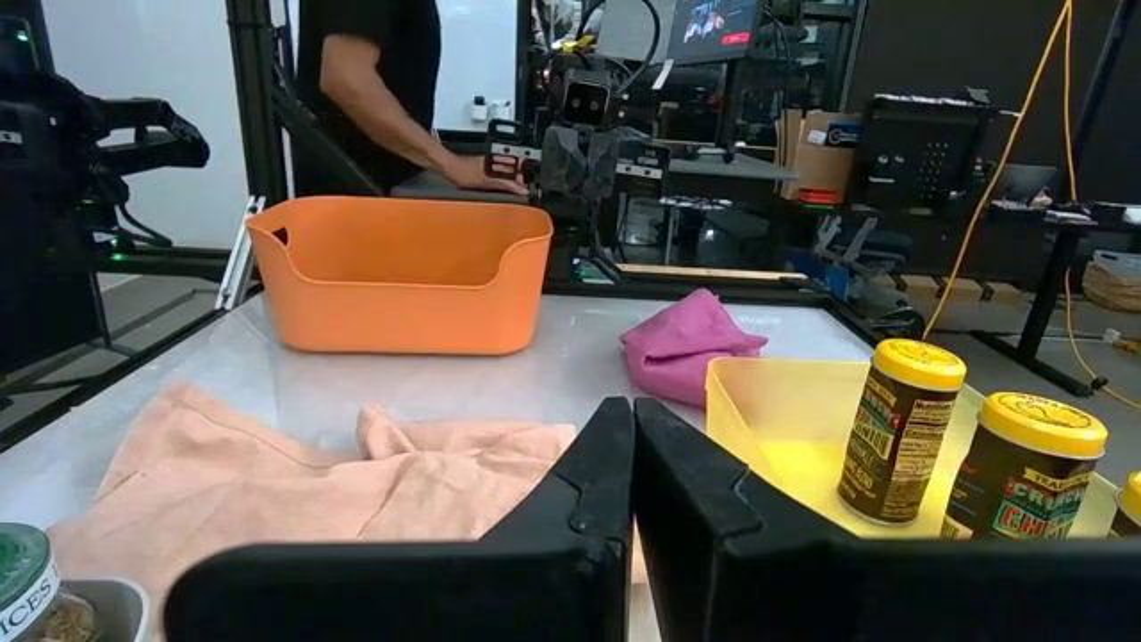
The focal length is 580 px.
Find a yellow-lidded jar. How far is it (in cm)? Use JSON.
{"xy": [917, 373], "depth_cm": 32.6}
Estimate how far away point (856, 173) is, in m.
2.220
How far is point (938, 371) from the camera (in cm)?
32.4
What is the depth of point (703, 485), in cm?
7.0
